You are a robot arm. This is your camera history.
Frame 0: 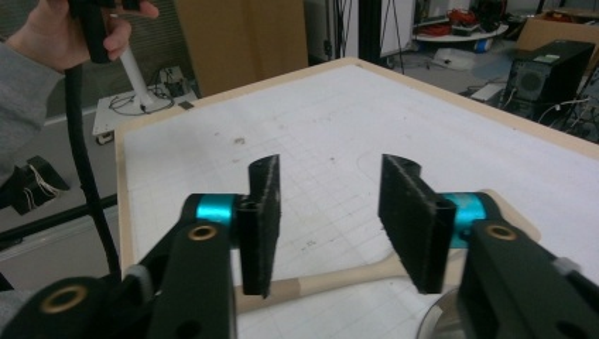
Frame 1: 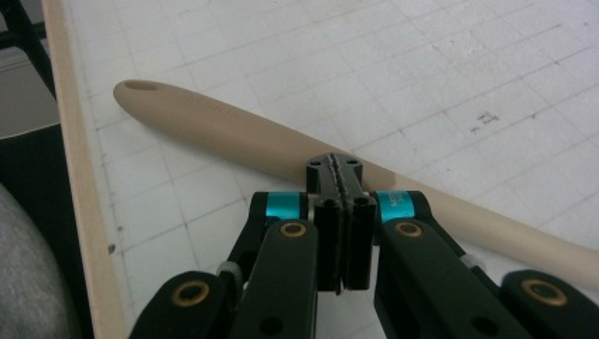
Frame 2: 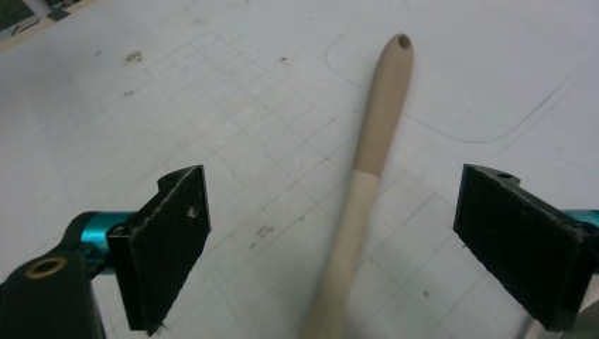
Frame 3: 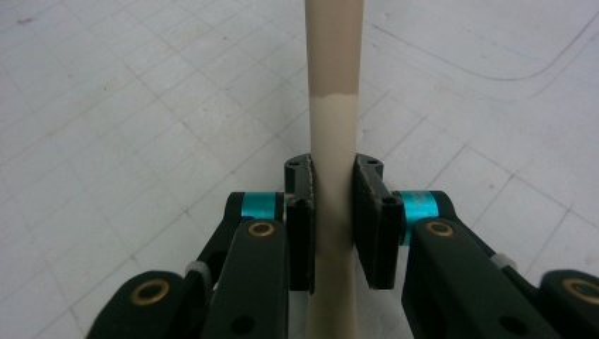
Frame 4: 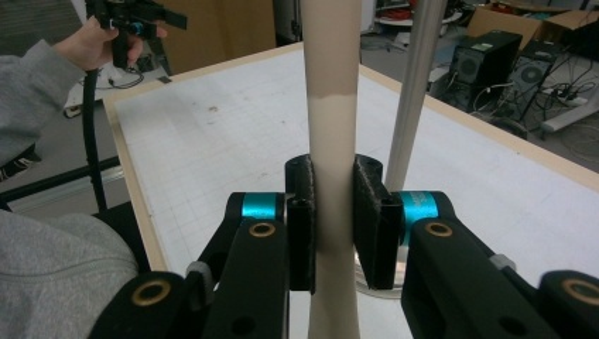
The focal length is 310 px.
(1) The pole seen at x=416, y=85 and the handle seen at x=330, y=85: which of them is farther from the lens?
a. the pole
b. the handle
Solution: a. the pole
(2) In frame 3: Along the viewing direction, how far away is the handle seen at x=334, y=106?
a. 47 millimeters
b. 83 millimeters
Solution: b. 83 millimeters
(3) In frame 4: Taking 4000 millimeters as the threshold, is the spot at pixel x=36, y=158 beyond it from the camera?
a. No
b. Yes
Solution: a. No
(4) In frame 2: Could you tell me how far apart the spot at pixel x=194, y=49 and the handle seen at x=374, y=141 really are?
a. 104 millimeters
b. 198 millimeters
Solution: b. 198 millimeters
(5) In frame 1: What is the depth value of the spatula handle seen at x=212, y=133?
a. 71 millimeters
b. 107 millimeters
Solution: b. 107 millimeters
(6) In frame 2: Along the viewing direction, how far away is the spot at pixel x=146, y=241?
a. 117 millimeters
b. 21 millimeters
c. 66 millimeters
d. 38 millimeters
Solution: c. 66 millimeters
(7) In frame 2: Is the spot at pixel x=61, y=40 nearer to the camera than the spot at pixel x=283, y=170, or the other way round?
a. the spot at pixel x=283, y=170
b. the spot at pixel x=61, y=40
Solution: a. the spot at pixel x=283, y=170
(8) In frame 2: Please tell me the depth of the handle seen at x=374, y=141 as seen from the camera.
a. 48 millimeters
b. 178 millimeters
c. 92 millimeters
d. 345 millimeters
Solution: b. 178 millimeters
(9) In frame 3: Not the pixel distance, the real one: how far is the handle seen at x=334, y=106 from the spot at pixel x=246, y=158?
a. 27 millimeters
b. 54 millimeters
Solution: b. 54 millimeters
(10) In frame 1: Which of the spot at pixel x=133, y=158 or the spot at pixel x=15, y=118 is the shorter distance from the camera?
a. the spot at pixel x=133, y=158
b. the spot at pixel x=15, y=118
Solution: a. the spot at pixel x=133, y=158
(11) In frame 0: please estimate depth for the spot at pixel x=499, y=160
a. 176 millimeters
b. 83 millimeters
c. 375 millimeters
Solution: c. 375 millimeters
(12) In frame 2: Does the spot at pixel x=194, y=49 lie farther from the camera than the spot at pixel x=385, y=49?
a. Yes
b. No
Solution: a. Yes
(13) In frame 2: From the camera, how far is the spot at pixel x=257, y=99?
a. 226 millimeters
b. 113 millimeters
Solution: a. 226 millimeters
